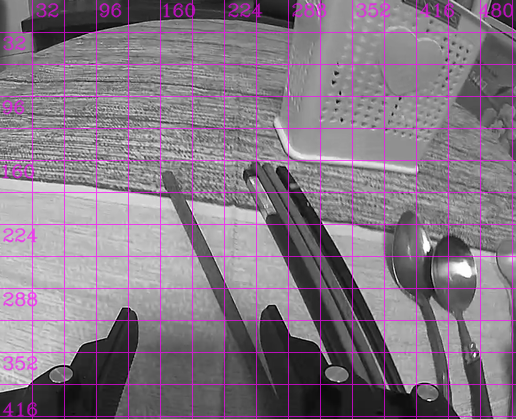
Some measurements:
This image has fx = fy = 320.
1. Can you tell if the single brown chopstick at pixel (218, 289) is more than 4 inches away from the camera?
yep
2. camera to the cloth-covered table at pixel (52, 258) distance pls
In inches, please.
about 5.5 inches
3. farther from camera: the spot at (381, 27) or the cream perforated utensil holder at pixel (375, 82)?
the cream perforated utensil holder at pixel (375, 82)
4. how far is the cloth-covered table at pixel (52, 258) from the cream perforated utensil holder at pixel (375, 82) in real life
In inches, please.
about 8.9 inches
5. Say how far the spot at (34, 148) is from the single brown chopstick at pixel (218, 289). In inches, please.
about 7.0 inches
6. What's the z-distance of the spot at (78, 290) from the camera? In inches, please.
about 5.1 inches
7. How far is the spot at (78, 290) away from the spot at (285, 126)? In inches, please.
about 7.6 inches
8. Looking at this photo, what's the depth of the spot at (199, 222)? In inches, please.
about 7.0 inches
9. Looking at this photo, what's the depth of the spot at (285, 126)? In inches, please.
about 9.9 inches
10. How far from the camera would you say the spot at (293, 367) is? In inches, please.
about 3.0 inches
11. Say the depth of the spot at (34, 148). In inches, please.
about 7.7 inches
